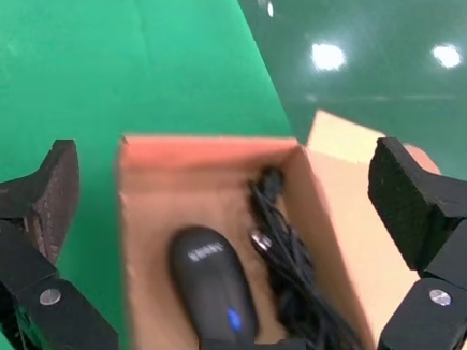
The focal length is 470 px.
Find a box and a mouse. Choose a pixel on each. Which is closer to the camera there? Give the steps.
Box: pixel (186, 175), depth ≈ 44.3 cm
Mouse: pixel (205, 265), depth ≈ 36.9 cm
Comparison: 36.9 < 44.3
Answer: mouse
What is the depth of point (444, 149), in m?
1.589
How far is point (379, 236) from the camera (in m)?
0.421
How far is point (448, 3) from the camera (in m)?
2.206
